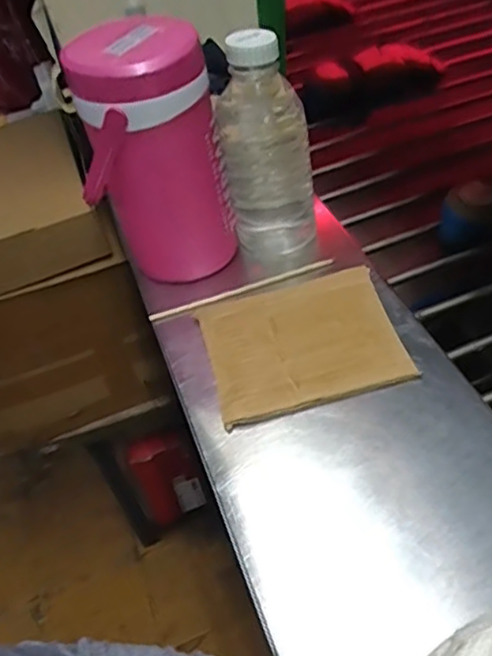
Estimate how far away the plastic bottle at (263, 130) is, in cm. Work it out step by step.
Edge pixels: (243, 29), (288, 255)
Physical size ≈ 24.1 cm
Apparent size = √((288 − 243)² + (255 − 29)²) = 230 px
Focal length ≈ 620 px
Depth = focal length × physical size ÷ apparent size = 620 × 24.1 ÷ 230 = 65.0 cm
